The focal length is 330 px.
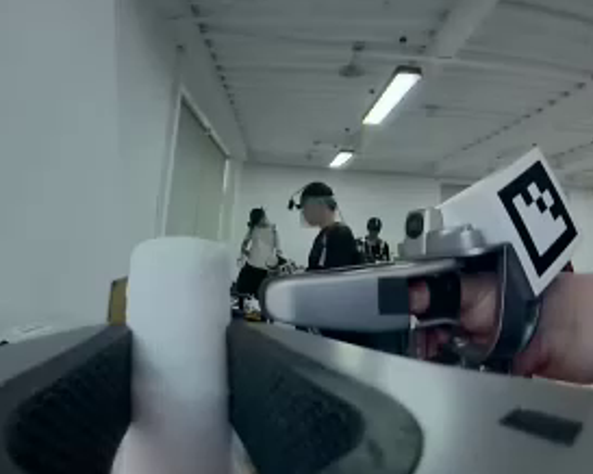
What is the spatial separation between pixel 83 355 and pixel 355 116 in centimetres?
422.1

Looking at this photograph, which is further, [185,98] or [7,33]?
[185,98]

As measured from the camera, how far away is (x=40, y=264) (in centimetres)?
94.2

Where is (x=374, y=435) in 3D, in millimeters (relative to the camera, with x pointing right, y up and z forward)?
(15, -33, 56)

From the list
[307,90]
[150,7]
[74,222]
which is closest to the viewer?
[74,222]

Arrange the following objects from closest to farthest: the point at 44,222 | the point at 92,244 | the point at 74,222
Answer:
the point at 44,222 < the point at 74,222 < the point at 92,244

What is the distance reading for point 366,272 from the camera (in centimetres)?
19.0

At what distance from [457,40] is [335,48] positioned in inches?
37.05

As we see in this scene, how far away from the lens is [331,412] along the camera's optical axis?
70mm

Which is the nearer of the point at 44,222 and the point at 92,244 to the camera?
the point at 44,222

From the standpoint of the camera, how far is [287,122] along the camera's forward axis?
424.6 centimetres

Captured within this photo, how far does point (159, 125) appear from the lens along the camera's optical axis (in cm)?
197.8

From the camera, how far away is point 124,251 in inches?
66.60

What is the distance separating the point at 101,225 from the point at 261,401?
1.567m

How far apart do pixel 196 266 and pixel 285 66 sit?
10.223 ft

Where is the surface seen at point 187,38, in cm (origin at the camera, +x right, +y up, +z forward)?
(-73.6, 149.9, 208.6)

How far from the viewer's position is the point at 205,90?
2.918 meters

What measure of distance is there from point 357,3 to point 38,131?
2133 mm

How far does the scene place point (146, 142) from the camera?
1.788 metres

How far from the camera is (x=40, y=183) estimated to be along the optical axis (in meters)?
0.875

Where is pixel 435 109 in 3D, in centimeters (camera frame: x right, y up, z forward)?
(162.7, 133.6, 365.9)

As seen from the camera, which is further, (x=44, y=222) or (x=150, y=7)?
(x=150, y=7)

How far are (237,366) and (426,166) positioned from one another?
5.623 metres
